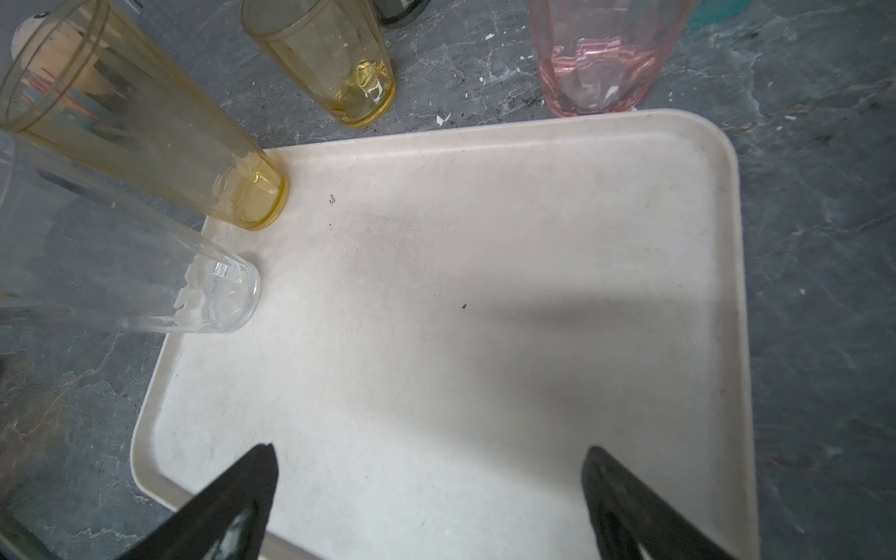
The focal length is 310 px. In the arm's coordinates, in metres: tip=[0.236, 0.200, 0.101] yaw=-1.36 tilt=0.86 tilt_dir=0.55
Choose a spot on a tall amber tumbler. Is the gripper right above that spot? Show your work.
Tall amber tumbler: pixel (98, 98)
Going straight down, the gripper lands at: (482, 430)
Offset right in the picture ≈ -0.159 m
Offset up in the picture ≈ 0.150 m
Picture right, in the arm's axes = (cos(yaw), sin(yaw)) = (cos(-1.36), sin(-1.36)) = (0.209, -0.978)
Picture up, in the arm's axes = (-sin(yaw), cos(yaw)) = (0.978, 0.209)
Move = offset right × picture right + offset up × picture up = -0.159 × (0.209, -0.978) + 0.150 × (0.978, 0.209) = (0.113, 0.187) m
Goal = tip + move = (0.236, 0.200) + (0.113, 0.187) = (0.349, 0.387) m
Distance to move = √(0.113² + 0.187²) = 0.218 m
Lined up (within 0.02 m)? 0.218 ≥ 0.02, so no
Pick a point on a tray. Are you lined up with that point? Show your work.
Tray: pixel (499, 316)
Going straight down, the gripper lands at: (482, 430)
Offset right in the picture ≈ 0.015 m
Offset up in the picture ≈ 0.058 m
Picture right, in the arm's axes = (cos(yaw), sin(yaw)) = (cos(-1.36), sin(-1.36)) = (0.209, -0.978)
Picture up, in the arm's axes = (-sin(yaw), cos(yaw)) = (0.978, 0.209)
Move = offset right × picture right + offset up × picture up = 0.015 × (0.209, -0.978) + 0.058 × (0.978, 0.209) = (0.060, -0.003) m
Goal = tip + move = (0.236, 0.200) + (0.060, -0.003) = (0.296, 0.197) m
Distance to move = √(0.060² + (-0.003)²) = 0.060 m
Lined up (within 0.02 m)? 0.060 ≥ 0.02, so no
